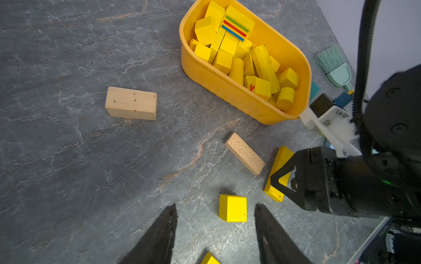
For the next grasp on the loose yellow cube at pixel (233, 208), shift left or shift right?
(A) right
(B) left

A

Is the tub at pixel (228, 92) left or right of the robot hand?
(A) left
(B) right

B

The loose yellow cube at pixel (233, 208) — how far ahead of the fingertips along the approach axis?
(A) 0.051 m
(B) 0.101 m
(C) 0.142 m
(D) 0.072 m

D

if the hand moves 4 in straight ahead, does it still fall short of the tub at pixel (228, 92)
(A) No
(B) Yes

B

